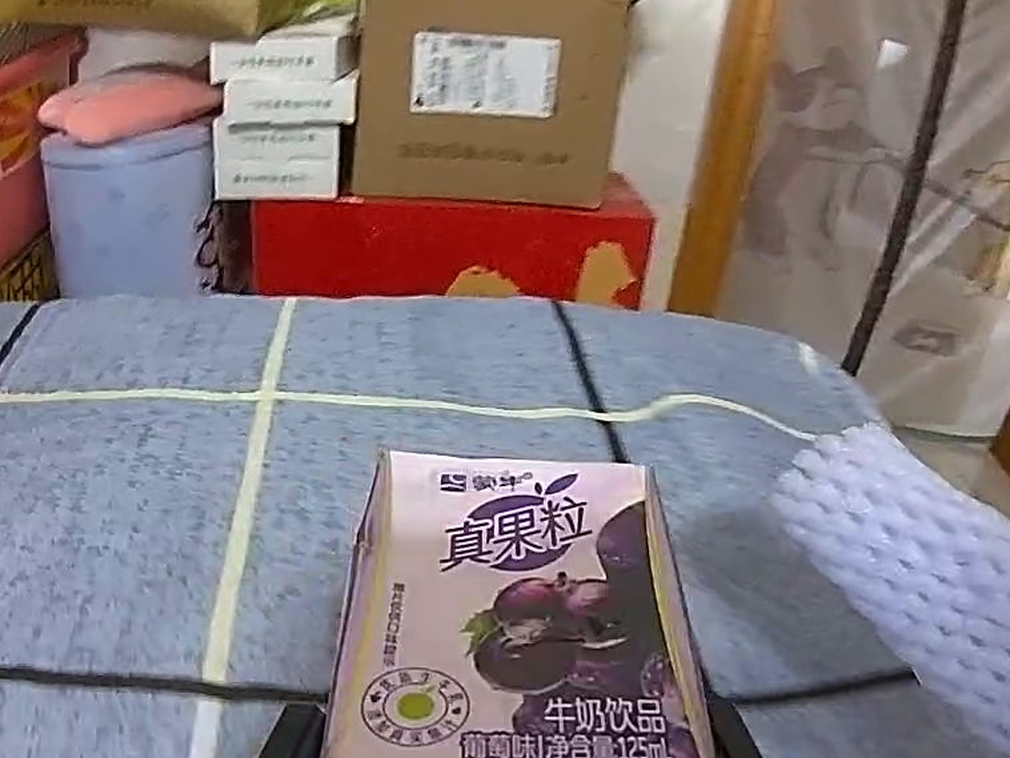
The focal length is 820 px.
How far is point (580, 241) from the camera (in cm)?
77.5
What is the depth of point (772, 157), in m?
1.149
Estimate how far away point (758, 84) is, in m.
0.825
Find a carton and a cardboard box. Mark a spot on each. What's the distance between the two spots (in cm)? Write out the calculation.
Carton: pixel (518, 742), depth: about 10.2 cm
Cardboard box: pixel (496, 33), depth: about 64.0 cm
Difference in the image plane: about 44.7 cm
Depth difference = 64.0 - 10.2 = 53.8 cm
Straight-line distance = sqrt(difference in the image plane^2 + depth difference^2) = sqrt(44.7^2 + 53.8^2) = 69.9 cm
